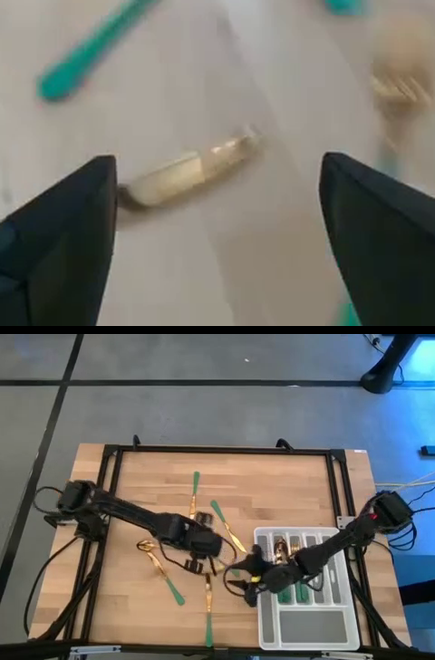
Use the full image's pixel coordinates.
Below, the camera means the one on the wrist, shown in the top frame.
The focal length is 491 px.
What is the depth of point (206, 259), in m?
0.204
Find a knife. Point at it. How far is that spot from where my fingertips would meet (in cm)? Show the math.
Where the fingertips would meet: pixel (228, 176), depth ~ 10.9 cm
Knife: pixel (188, 172), depth ~ 23.1 cm
Forward = object depth - fingertip depth = 23.1 - 10.9 = 12.2 cm
Right of the fingertips ~ -0.7 cm
Down from the fingertips ~ 1.9 cm
Straight-line distance = sqrt(forward**2 + right**2 + down**2) = sqrt(12.2**2 + (-0.7)**2 + 1.9**2) = 12.4 cm
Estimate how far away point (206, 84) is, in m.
0.264
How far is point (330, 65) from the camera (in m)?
0.251
